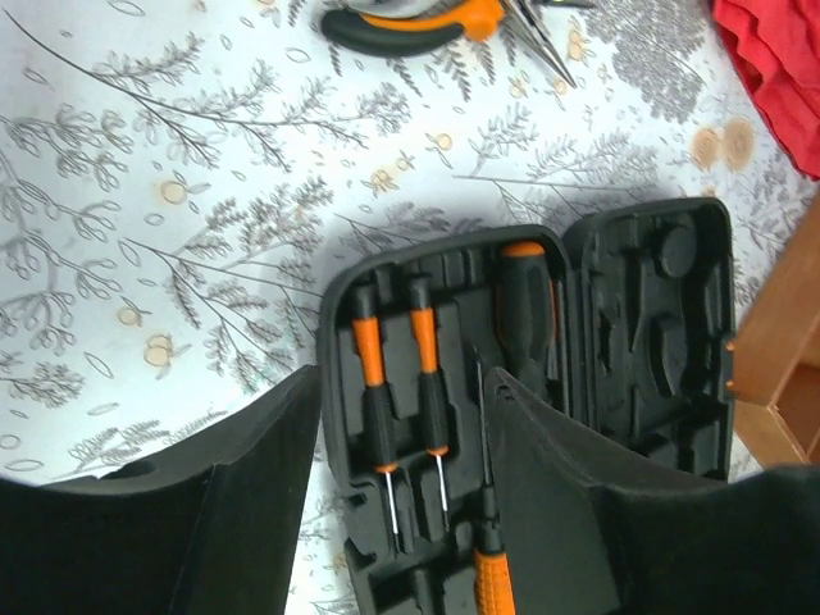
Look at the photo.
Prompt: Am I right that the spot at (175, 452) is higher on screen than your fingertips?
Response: no

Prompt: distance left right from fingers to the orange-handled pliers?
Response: 1.4 cm left

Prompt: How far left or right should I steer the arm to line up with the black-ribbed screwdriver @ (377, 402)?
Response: 1.3 cm left

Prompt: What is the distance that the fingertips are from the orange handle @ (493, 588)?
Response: 20.2 cm

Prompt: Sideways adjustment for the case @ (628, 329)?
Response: 14.8 cm right

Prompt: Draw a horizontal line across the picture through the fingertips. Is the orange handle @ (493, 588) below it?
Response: yes

